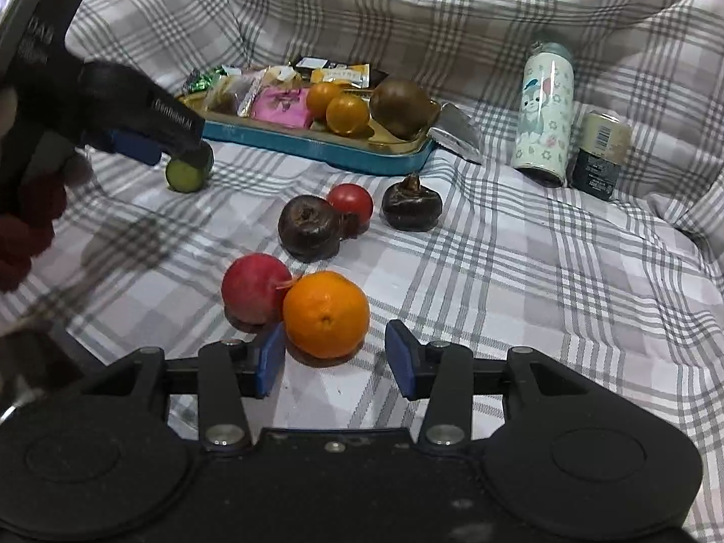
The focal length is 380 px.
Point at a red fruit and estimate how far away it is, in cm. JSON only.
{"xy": [252, 290], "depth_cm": 18.1}
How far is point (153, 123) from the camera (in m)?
0.169
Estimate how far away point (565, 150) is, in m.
0.346
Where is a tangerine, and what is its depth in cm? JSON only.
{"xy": [326, 313], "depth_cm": 16.5}
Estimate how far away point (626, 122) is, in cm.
31.9
